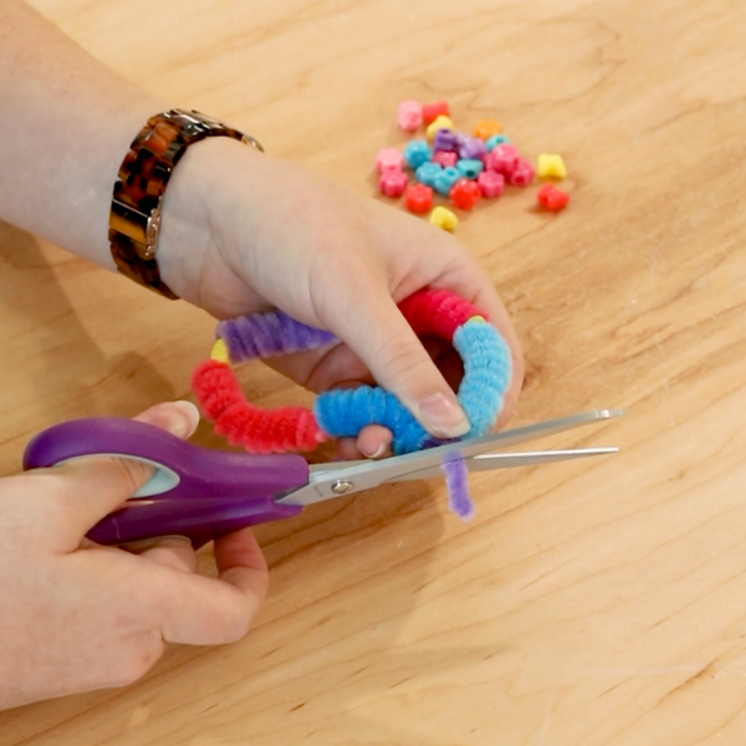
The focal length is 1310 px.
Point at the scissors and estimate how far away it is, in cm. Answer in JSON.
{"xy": [257, 479], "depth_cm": 42.3}
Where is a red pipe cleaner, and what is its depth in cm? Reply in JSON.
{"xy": [251, 417], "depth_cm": 44.5}
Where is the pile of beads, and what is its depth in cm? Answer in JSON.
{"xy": [460, 165], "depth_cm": 55.4}
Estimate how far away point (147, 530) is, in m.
0.43
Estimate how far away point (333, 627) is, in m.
0.45
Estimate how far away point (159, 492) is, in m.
0.42
